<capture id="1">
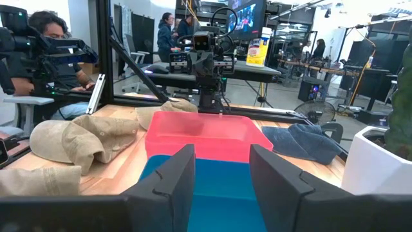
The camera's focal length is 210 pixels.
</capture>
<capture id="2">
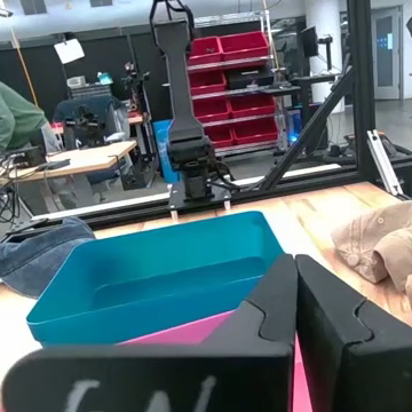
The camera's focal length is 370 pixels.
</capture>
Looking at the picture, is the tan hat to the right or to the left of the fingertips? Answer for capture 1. Left
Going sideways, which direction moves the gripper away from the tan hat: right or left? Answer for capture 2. Left
